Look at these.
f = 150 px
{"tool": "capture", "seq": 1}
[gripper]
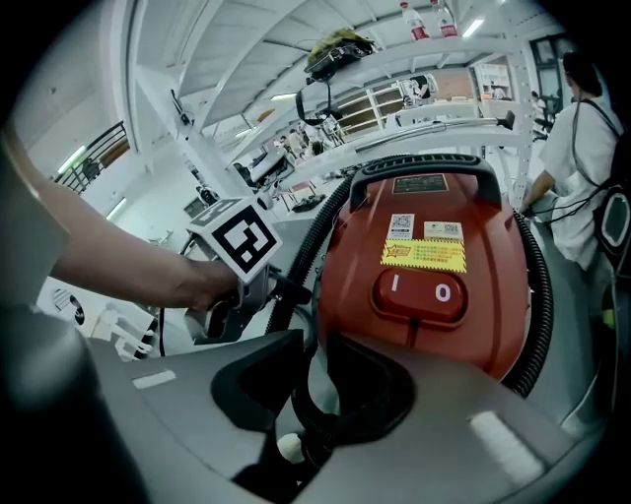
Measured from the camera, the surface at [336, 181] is 2324 millimeters away.
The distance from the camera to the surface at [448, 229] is 93 millimeters.
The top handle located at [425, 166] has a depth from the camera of 93 millimeters.
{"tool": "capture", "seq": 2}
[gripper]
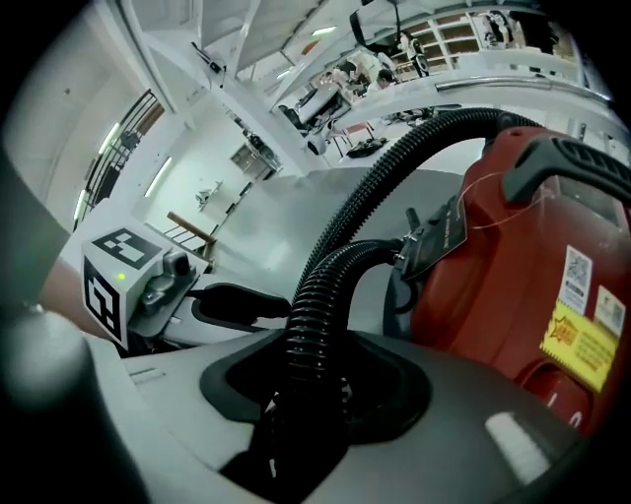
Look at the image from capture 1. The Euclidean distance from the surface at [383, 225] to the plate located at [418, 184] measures 76 millimeters.
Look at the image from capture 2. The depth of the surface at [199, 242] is 3012 millimeters.
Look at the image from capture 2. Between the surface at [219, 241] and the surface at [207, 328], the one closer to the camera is the surface at [207, 328].
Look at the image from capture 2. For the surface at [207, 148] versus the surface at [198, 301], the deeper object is the surface at [207, 148].
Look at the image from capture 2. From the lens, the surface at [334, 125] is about 755 millimeters away.
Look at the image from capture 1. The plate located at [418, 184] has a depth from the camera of 138 millimeters.
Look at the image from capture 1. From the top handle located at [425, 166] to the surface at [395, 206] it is 48 millimeters.
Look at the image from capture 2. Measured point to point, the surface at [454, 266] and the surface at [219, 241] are 3599 millimeters apart.
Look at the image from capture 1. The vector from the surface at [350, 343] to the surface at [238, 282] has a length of 122 millimeters.
